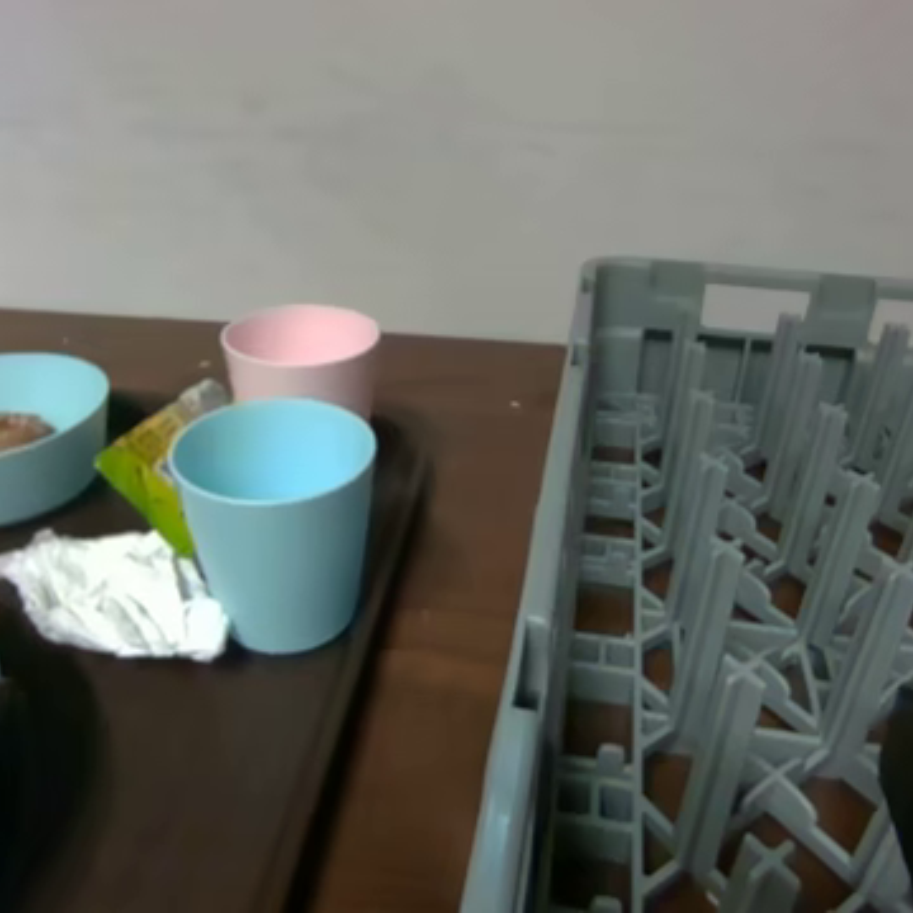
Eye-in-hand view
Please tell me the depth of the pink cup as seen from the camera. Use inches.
14.8 inches
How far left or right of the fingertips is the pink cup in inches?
left by 2.6 inches
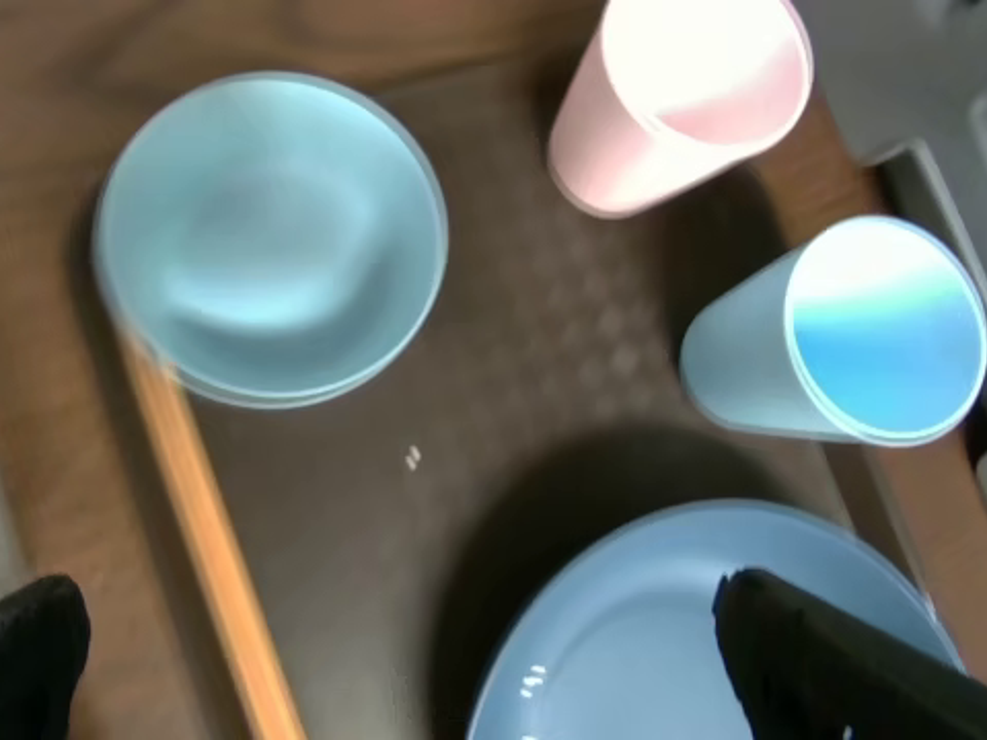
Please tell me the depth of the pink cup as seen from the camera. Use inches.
10.8 inches
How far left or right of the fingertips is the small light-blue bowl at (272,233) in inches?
left by 2.2 inches
